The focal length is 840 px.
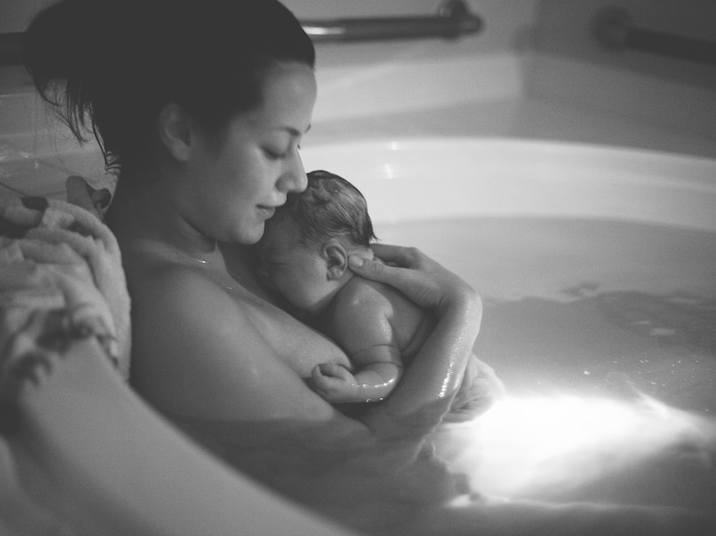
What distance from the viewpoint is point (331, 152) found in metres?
1.85

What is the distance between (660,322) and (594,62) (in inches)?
53.2

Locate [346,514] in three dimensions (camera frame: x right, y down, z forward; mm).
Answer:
(-12, 273, 926)

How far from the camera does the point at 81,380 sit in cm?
66

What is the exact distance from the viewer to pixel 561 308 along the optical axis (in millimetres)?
1571

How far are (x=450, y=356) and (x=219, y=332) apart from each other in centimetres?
36

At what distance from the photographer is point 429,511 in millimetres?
953

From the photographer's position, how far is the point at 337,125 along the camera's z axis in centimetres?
219

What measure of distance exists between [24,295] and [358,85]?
1.72 metres

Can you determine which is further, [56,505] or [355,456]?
[355,456]

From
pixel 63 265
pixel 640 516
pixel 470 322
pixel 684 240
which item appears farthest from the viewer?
pixel 684 240

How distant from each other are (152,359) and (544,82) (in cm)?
215

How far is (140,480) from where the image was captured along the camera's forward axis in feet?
1.97

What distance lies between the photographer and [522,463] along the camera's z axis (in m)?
1.11

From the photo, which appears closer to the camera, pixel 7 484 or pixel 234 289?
pixel 7 484

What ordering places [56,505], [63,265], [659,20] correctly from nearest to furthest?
1. [56,505]
2. [63,265]
3. [659,20]

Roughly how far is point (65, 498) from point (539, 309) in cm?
111

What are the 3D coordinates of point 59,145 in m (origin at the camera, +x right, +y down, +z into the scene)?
(-0.48, -0.20, 1.35)

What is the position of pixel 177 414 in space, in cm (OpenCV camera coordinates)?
(-20, 16, 94)

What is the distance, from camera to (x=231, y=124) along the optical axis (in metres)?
0.94

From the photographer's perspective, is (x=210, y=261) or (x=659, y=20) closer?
(x=210, y=261)

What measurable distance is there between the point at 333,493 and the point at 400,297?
334 millimetres

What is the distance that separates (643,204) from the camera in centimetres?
200
